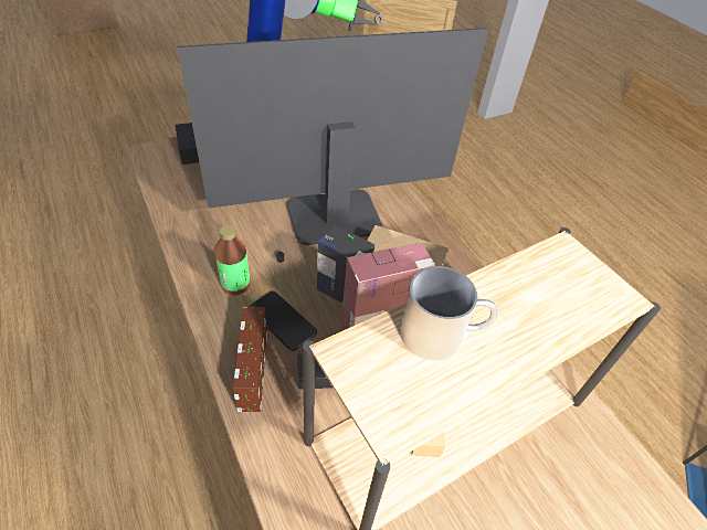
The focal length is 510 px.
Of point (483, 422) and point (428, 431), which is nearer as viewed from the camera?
point (428, 431)

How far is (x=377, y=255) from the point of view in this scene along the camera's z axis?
94.3cm

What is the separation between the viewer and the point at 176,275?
115.3 cm

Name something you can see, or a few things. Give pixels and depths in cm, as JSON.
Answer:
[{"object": "monitor", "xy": [328, 119], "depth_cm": 109.3}, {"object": "box", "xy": [251, 360], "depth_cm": 92.0}, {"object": "bottle", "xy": [232, 262], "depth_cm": 104.9}]

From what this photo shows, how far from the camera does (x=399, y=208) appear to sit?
135.6cm

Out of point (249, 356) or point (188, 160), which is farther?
point (188, 160)

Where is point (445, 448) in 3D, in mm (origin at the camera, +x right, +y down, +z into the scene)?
(165, 328, 918)

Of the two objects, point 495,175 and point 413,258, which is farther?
point 495,175

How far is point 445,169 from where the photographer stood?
1294 mm

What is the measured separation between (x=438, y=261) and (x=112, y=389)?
52.44 inches

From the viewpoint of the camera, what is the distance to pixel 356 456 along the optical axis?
2.948 feet

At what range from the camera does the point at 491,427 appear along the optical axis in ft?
3.12

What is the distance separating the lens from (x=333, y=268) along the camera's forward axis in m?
1.07

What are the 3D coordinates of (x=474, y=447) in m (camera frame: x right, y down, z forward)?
(0.217, 0.328, 0.923)

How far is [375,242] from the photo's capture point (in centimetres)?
117.1

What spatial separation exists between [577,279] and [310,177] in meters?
0.64

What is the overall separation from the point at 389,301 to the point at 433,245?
0.26 m

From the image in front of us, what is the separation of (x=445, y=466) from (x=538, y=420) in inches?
8.21
